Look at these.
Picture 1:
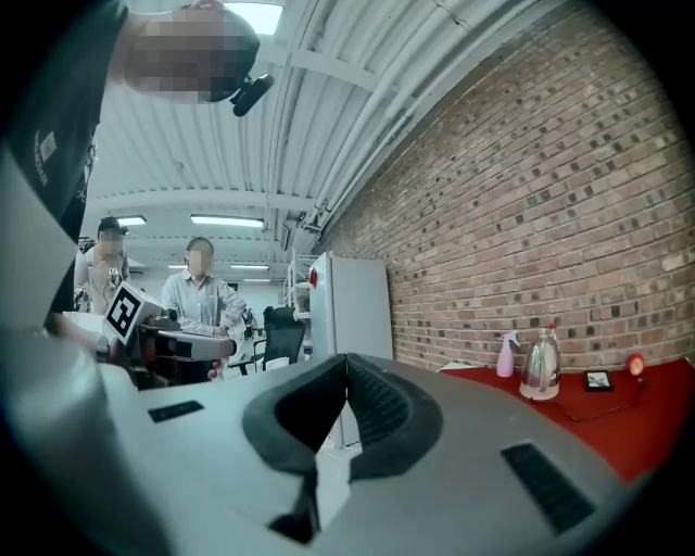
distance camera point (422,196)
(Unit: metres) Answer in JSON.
{"value_m": 1.06}
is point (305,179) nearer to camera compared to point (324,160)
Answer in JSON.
{"value": false}
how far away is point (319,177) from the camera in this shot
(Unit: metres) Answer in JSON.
{"value_m": 2.07}
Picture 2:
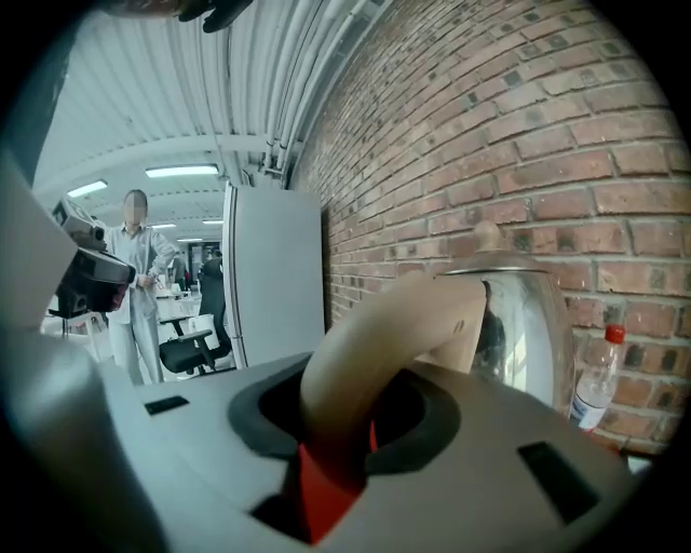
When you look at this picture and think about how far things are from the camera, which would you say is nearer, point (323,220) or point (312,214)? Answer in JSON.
{"value": "point (312,214)"}
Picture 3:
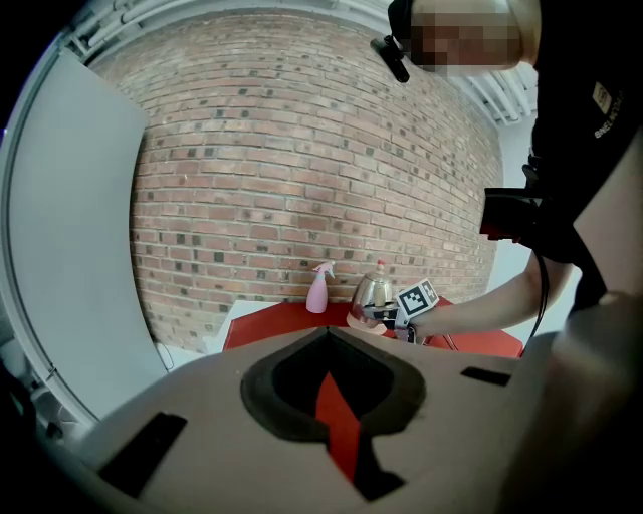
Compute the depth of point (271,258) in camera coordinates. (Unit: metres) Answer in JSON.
{"value_m": 0.58}
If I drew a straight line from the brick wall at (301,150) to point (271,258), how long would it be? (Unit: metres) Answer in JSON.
{"value_m": 0.44}
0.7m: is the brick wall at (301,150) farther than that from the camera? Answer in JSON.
{"value": false}
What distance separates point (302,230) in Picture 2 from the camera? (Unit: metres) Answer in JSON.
{"value_m": 0.91}
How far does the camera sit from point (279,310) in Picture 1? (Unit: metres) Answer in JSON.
{"value_m": 1.55}
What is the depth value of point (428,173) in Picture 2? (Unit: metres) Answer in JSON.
{"value_m": 0.37}
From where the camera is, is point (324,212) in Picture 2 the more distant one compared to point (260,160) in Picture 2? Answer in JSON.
{"value": false}
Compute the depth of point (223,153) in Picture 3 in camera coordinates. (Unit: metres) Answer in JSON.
{"value_m": 0.45}
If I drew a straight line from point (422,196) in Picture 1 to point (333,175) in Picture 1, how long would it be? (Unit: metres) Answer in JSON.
{"value_m": 0.98}
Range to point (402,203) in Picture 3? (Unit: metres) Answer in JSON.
{"value_m": 0.67}
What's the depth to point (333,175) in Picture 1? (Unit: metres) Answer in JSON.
{"value_m": 1.57}
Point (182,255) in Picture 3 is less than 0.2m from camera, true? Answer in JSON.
{"value": false}
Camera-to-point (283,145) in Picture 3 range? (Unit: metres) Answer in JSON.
{"value_m": 0.50}
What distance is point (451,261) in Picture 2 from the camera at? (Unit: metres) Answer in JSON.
{"value_m": 0.34}
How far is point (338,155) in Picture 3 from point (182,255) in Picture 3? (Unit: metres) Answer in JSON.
{"value_m": 0.76}
